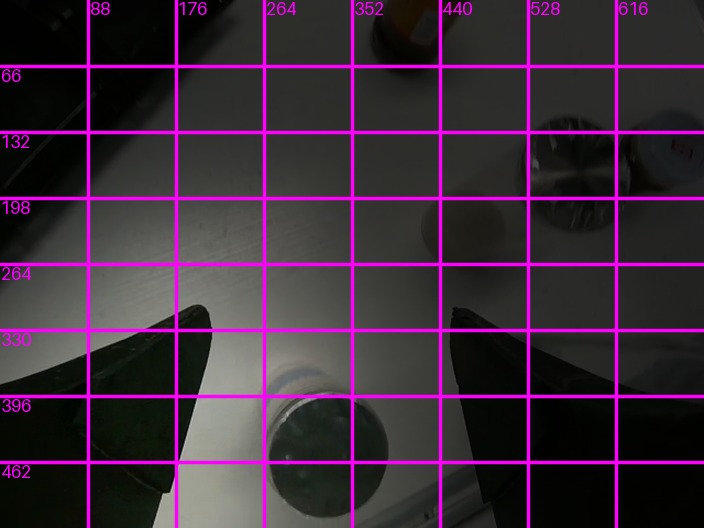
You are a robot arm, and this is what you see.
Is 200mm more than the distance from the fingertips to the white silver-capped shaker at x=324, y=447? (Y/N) Y
